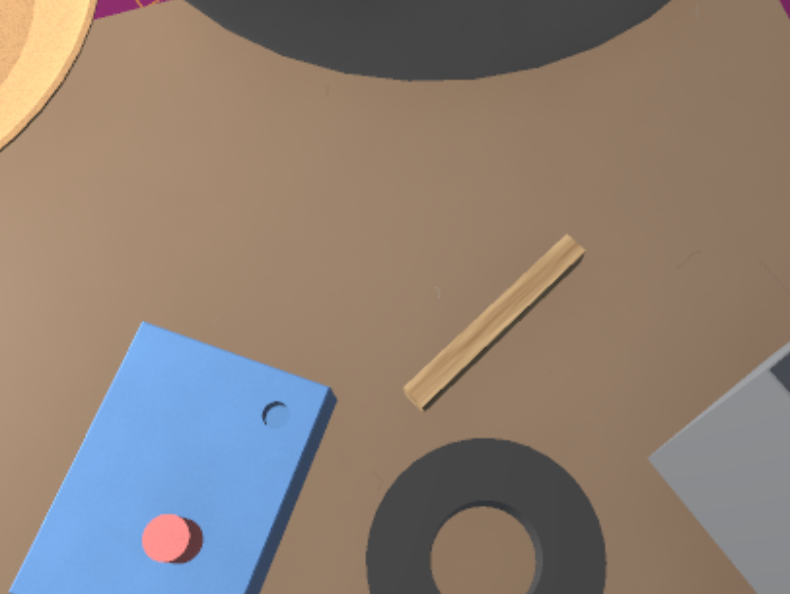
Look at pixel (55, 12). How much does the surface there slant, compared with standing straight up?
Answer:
~69°
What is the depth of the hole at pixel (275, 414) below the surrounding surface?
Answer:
~0.2 inches
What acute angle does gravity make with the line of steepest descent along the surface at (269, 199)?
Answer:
~90°
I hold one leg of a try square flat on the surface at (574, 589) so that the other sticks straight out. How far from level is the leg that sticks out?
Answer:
~90°
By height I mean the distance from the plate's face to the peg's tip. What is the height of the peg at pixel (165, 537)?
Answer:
~0.6 inches
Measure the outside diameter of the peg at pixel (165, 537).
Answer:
~0.5 inches
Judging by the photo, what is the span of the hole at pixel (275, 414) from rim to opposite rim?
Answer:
~0.3 inches
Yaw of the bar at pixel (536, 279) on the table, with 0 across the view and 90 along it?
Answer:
~43°
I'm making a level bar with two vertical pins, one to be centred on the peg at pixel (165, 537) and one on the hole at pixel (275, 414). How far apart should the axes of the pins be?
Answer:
~1.7 inches
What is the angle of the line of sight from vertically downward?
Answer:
~20°
